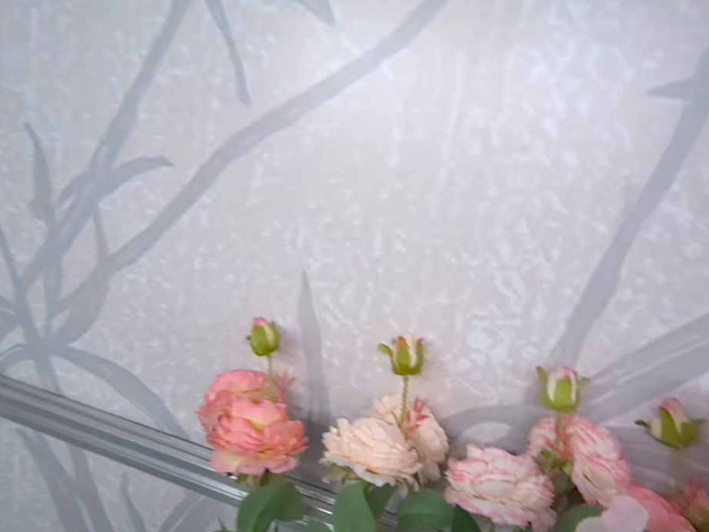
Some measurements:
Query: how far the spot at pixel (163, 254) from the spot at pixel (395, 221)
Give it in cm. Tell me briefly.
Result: 24.8 centimetres
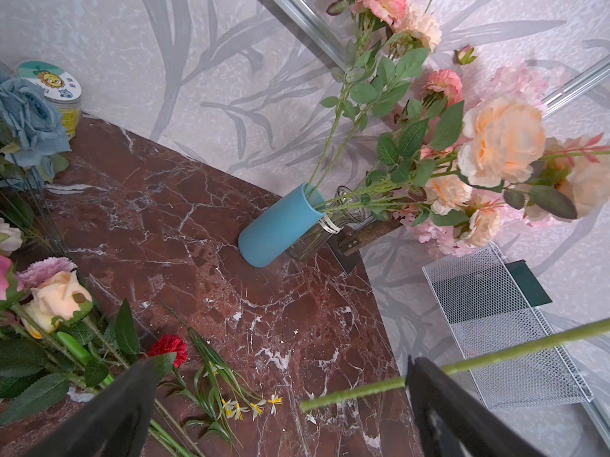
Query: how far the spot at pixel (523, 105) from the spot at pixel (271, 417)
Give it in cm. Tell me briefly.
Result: 53.8 centimetres
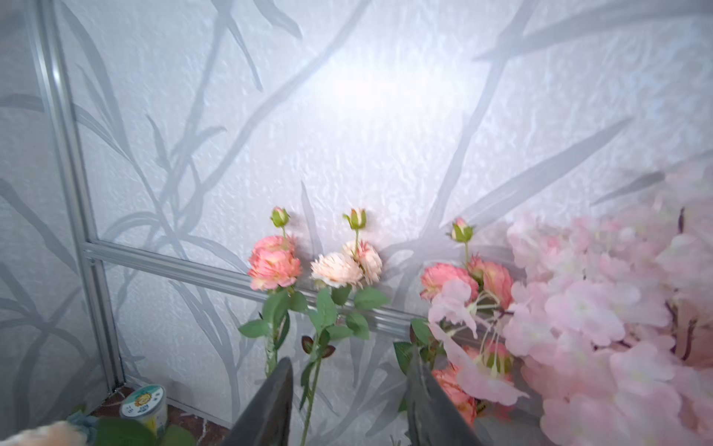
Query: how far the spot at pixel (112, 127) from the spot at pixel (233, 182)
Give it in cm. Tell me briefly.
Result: 30.9 centimetres
